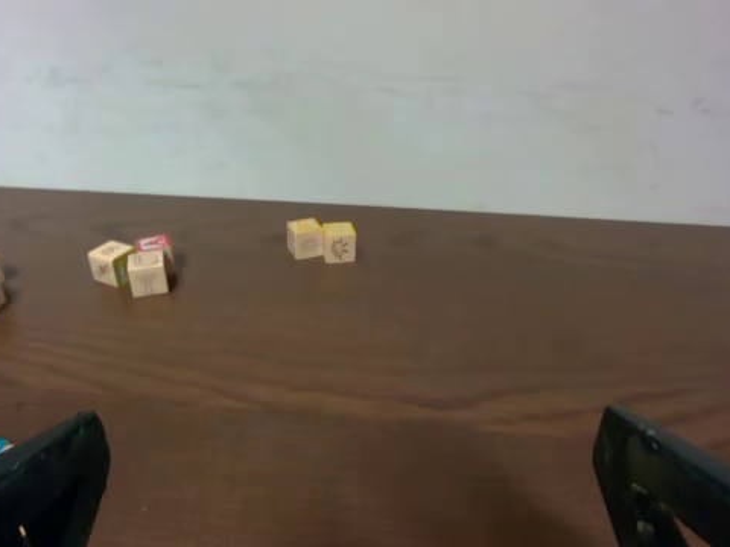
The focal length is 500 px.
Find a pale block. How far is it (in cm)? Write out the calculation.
Location: (306, 236)
Endpoints: (302, 219), (308, 257)
Size in the image = sqrt((308 - 302)^2 + (257 - 219)^2) = 38 px
Real size: about 3.8 cm
Distance = focal length * real size / size in the image = 500 * 3.8 / 38 = 50.0 cm
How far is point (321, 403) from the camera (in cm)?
32.9
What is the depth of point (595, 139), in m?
0.54
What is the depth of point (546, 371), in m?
0.36
